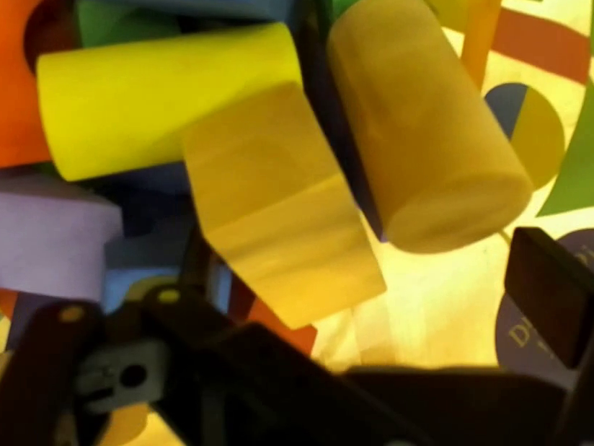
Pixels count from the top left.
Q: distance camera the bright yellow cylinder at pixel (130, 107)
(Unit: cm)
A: ~15 centimetres
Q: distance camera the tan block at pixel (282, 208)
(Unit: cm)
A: ~13 centimetres
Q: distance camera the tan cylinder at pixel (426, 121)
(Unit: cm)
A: ~14 centimetres
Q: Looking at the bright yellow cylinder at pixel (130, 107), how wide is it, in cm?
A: ~4 centimetres
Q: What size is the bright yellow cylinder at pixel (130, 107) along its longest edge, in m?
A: ~0.07 metres
